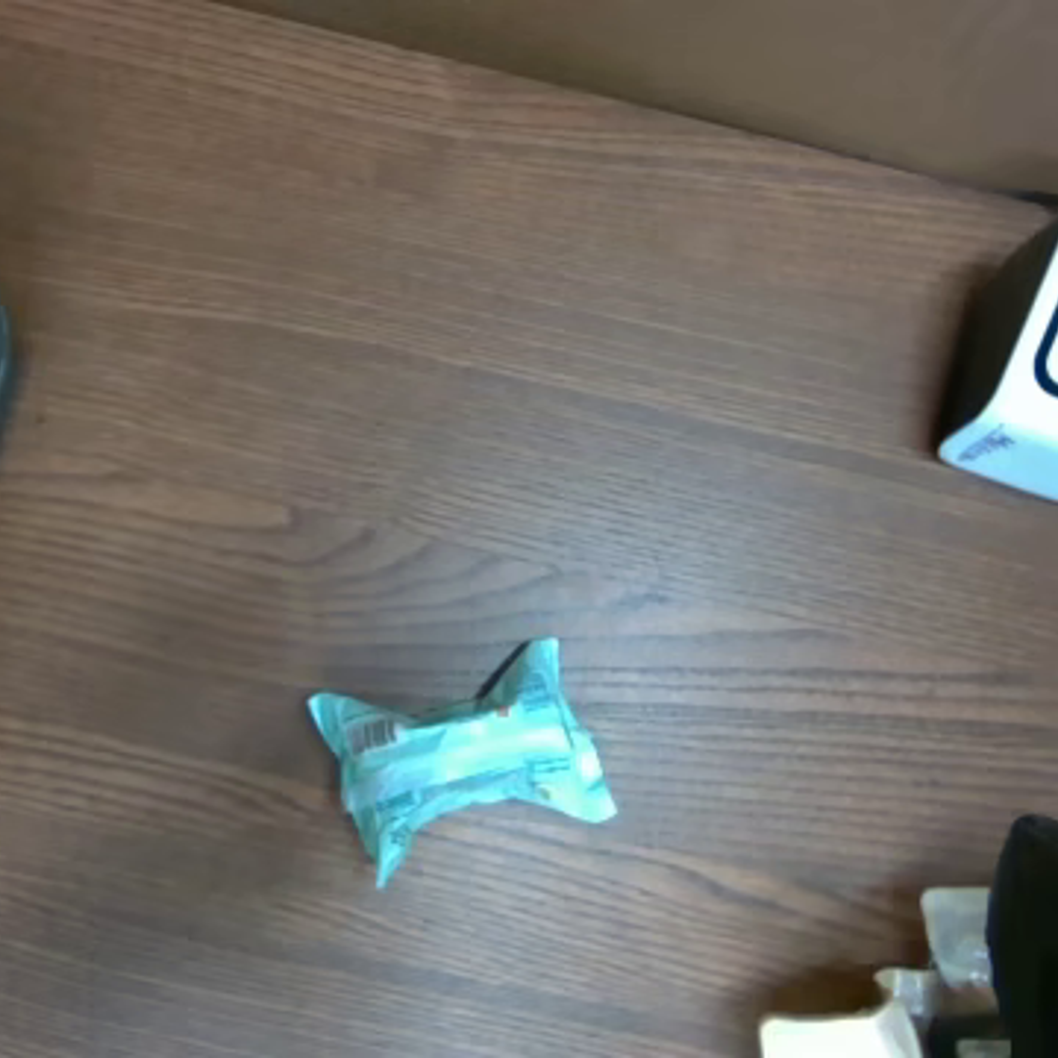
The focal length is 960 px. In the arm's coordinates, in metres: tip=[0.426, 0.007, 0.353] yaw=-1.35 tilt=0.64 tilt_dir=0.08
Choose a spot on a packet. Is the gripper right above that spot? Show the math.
Packet: at (456, 756)
Spot straight below the gripper: (393, 740)
Gap right in the image ≈ 0.027 m
Gap up in the image ≈ -0.006 m
Image right, in the arm's axes = (cos(yaw), sin(yaw)) = (cos(-1.35), sin(-1.35)) = (0.219, -0.976)
Image up, in the arm's axes = (-sin(yaw), cos(yaw)) = (0.976, 0.219)
Move = gap right × image right + gap up × image up = 0.027 × (0.219, -0.976) + (-0.006) × (0.976, 0.219) = (0.000, -0.028) m
New position = tip + move = (0.426, 0.007) + (0.000, -0.028) = (0.426, -0.021) m
Distance to move = √(0.000² + (-0.028)²) = 0.028 m
Lined up (within 0.02 m)? 0.028 ≥ 0.02, so no
